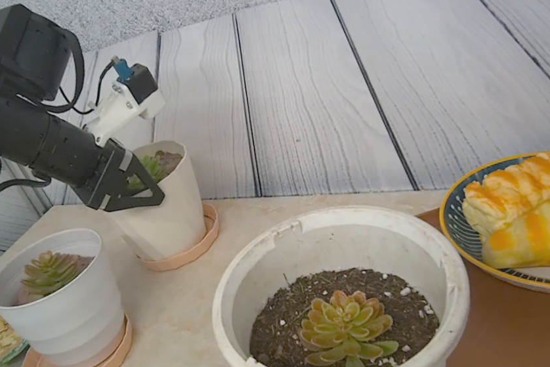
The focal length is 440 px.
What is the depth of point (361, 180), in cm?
62.0
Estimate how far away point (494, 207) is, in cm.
42.4
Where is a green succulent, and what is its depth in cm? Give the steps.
Position in the image: (348, 321)
Opposite edges: (304, 345), (391, 321)
Apparent size = √((391 - 304)² + (345 - 321)²) = 90 px
True size ≈ 6.0 cm
Depth = focal length · true size / apparent size = 440 · 6.0 / 90 = 29.3 cm
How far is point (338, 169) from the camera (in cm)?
61.9
